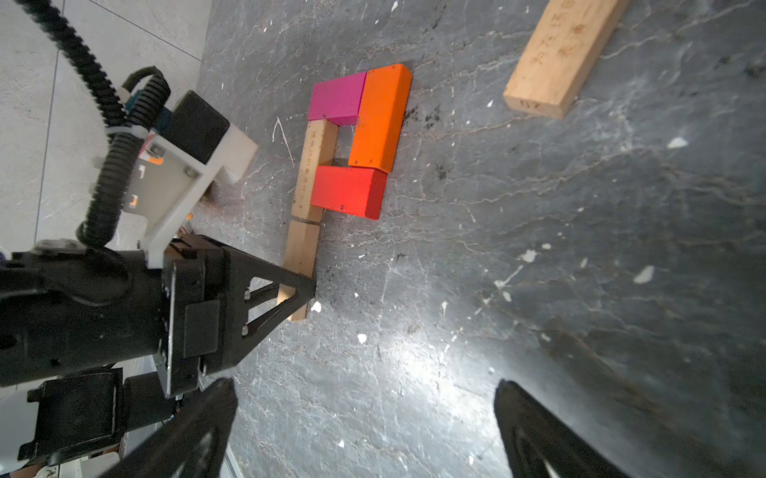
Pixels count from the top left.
The red block @ (349, 190) sideways from the fingers: how far in mm?
Answer: Left by 15 mm.
Which side of the fingers is the magenta block @ (336, 98) on, and how far over in mm?
Answer: Left by 27 mm.
Is the orange block @ (389, 80) leftward or rightward of the gripper?
Answer: Right.
